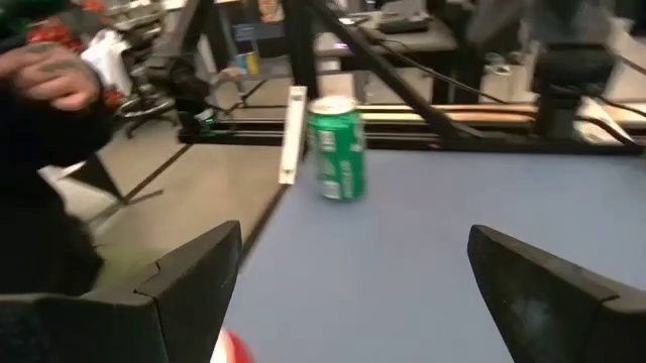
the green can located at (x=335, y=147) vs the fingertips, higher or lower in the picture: higher
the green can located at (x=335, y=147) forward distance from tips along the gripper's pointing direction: 26.9 cm
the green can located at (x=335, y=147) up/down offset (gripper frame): 3.8 cm down
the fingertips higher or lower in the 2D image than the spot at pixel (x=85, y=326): higher
